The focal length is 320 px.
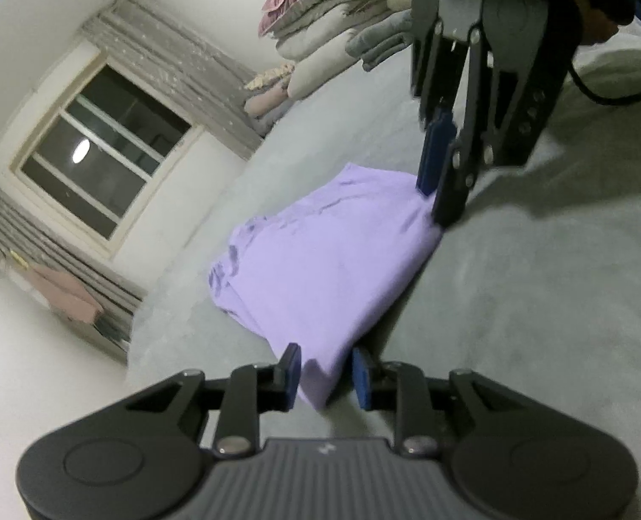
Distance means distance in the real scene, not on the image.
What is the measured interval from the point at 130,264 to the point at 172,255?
390 millimetres

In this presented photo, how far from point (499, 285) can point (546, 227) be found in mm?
35

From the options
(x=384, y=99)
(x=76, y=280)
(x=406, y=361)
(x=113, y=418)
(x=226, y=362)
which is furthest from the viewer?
(x=76, y=280)

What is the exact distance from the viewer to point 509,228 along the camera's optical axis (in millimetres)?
126

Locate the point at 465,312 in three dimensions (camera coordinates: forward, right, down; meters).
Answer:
(0.121, 0.061, 0.021)

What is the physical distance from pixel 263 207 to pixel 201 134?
2424 millimetres

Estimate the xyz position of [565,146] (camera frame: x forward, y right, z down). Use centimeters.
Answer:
(12.0, 12.7, -6.2)

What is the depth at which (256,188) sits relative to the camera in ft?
2.424

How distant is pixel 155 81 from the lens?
83.39 inches

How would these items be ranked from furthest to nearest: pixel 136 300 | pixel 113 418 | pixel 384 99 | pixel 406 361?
1. pixel 136 300
2. pixel 384 99
3. pixel 406 361
4. pixel 113 418

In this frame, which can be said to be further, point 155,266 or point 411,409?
point 155,266

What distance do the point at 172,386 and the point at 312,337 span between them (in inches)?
4.03

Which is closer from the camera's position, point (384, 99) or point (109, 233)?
point (384, 99)

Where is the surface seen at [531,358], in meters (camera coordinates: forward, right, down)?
(0.085, 0.071, 0.032)

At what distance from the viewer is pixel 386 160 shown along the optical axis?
0.276 m

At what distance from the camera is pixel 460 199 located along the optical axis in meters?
0.147

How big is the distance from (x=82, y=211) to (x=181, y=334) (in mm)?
2601

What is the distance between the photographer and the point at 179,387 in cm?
8.8

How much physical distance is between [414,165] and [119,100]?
3.155m

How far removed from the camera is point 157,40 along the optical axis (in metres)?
2.072

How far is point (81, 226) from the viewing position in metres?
2.139

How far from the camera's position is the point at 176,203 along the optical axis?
2474mm

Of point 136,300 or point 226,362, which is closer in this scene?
point 226,362
